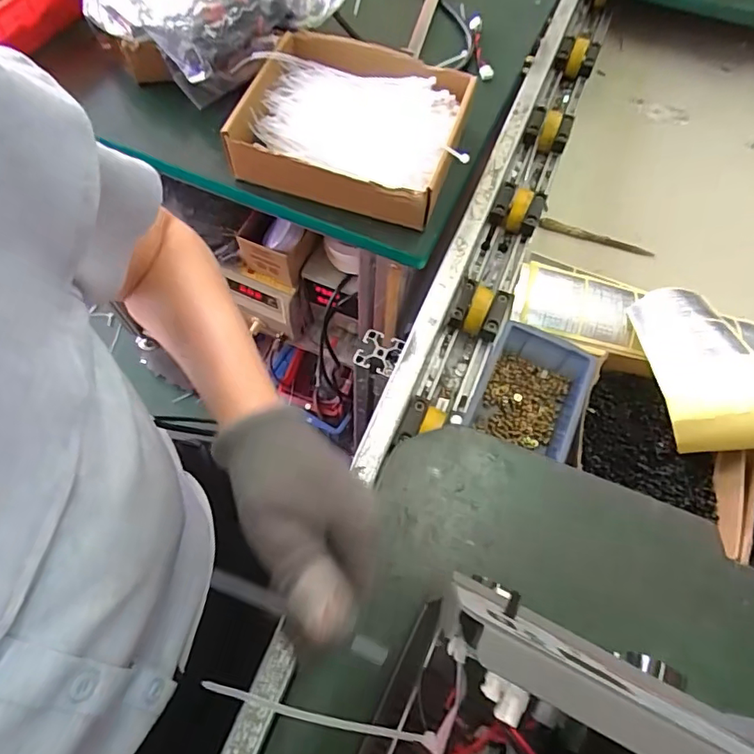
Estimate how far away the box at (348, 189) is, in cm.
53.7
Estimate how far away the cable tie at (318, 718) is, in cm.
23.1
